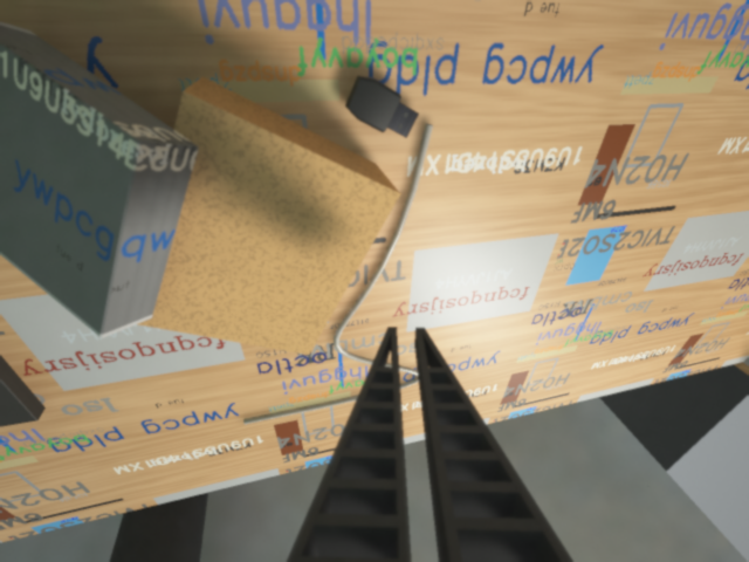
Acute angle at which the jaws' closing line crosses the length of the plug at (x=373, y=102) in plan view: 28°
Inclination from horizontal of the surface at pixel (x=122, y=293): 51°
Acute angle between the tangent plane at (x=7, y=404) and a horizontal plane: 0°
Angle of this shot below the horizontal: 51°
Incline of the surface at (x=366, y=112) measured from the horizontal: 1°
